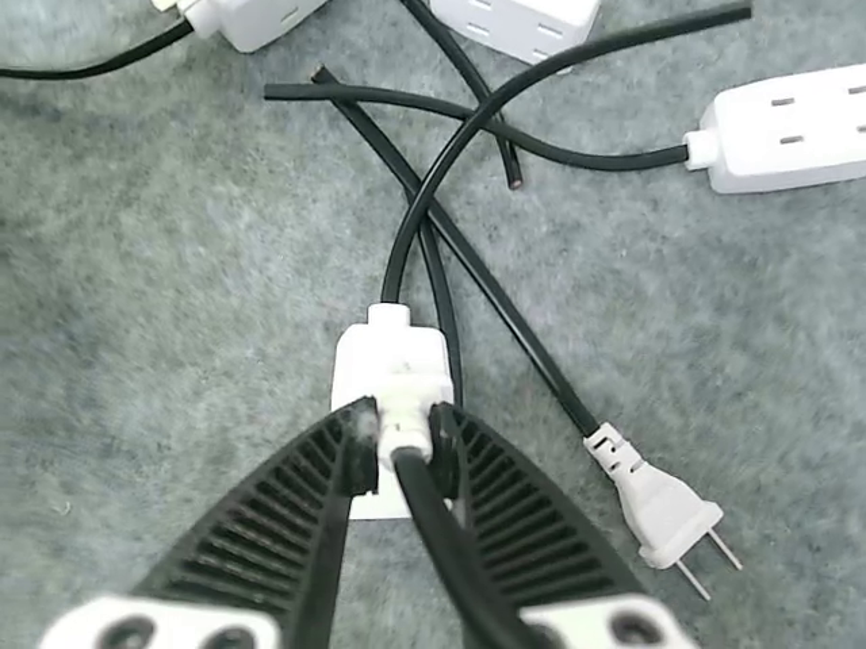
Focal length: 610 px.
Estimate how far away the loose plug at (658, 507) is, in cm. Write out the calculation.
Real size ≈ 2.0 cm
Edge pixels: (636, 537), (679, 480)
Size in pixels = sqrt((679 - 636)^2 + (537 - 480)^2) = 71 px
Depth = focal length * real size / size in pixels = 610 * 2.0 / 71 = 17.2 cm
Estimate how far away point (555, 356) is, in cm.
18.4
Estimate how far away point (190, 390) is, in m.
0.172
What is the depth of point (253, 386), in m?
0.176
